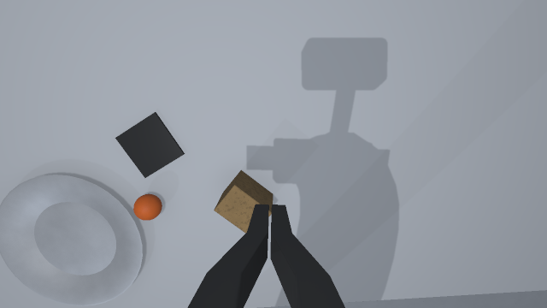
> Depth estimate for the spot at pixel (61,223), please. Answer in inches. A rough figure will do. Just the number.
17
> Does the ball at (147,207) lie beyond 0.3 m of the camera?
yep
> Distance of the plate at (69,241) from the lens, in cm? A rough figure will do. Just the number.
45
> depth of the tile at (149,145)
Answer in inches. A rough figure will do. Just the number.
16
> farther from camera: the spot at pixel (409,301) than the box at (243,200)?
yep
